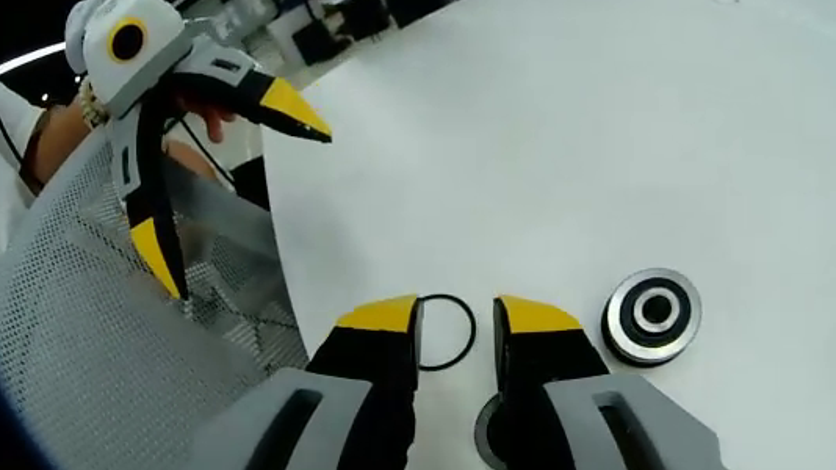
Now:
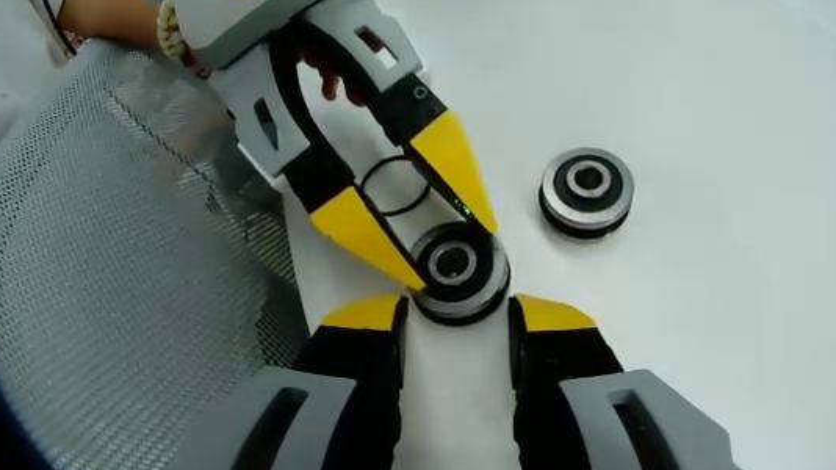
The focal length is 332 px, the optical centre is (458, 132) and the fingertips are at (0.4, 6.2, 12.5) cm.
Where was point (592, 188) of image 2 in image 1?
[661, 321]
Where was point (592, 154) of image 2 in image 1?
[653, 277]
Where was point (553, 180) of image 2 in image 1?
[619, 314]
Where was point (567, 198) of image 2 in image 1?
[634, 334]
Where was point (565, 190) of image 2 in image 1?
[633, 326]
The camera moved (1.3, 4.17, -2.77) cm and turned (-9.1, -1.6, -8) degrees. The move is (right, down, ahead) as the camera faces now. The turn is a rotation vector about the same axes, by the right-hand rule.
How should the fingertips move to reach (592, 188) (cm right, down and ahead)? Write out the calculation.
Same point in image 1: (661, 321)
Lens distortion: too large to triangulate
Depth by eye ≈ 13.4 cm
Right of the camera ≈ 5.8 cm
Down from the camera ≈ 2.4 cm
From the fingertips = (right, down, depth) - fingertips = (5.8, 2.4, 13.4) - (0.4, 6.2, 12.5) = (5.4, -3.8, 0.9) cm
Would the fingertips close on that exact spot? no
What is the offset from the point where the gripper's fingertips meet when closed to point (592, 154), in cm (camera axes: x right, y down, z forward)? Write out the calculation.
Same point in image 1: (653, 277)
Lens distortion: too large to triangulate
Depth by eye ≈ 14.5 cm
Right of the camera ≈ 6.2 cm
Down from the camera ≈ 1.0 cm
From the fingertips = (right, down, depth) - fingertips = (6.2, 1.0, 14.5) - (0.4, 6.2, 12.5) = (5.8, -5.2, 2.0) cm
Would the fingertips close on that exact spot? no
